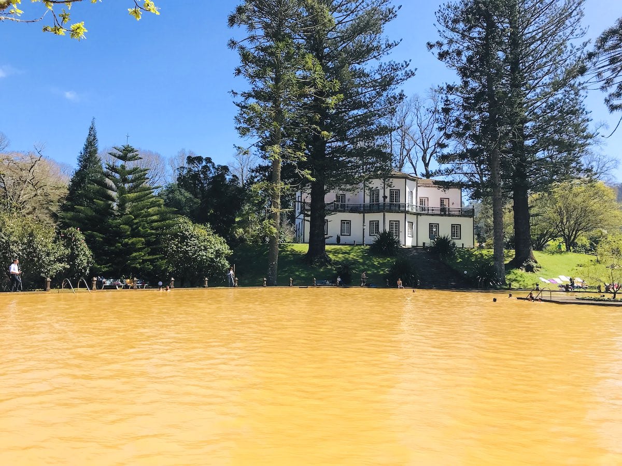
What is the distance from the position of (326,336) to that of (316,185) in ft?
73.7

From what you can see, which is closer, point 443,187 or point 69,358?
point 69,358

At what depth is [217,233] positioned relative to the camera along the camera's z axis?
106 feet

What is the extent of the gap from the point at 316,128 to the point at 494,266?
49.1 ft

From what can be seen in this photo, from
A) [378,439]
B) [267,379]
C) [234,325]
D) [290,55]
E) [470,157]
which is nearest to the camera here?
[378,439]

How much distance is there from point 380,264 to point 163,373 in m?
27.1

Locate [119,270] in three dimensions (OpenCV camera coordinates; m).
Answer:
(-11.20, 2.17, 25.33)

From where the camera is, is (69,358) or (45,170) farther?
(45,170)

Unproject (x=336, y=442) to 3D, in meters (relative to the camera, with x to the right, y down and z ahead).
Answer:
(0.23, 1.86, 3.84)

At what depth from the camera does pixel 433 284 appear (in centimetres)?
2959

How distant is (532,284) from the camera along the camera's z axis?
1129 inches

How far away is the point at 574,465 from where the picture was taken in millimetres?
3479

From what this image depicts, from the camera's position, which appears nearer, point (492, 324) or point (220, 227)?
point (492, 324)

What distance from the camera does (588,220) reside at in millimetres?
41406

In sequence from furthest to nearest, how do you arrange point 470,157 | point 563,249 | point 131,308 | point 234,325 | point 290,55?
point 563,249
point 470,157
point 290,55
point 131,308
point 234,325

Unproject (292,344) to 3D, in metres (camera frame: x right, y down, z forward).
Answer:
(-0.35, 2.10, 8.14)

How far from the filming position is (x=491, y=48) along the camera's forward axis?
1108 inches

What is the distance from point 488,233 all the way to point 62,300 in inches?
1929

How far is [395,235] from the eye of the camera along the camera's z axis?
41.6 metres

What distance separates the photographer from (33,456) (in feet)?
11.2

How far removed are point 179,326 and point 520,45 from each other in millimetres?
30150

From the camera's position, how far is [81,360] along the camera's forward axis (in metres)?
6.51

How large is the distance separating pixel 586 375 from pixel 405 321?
5695 mm
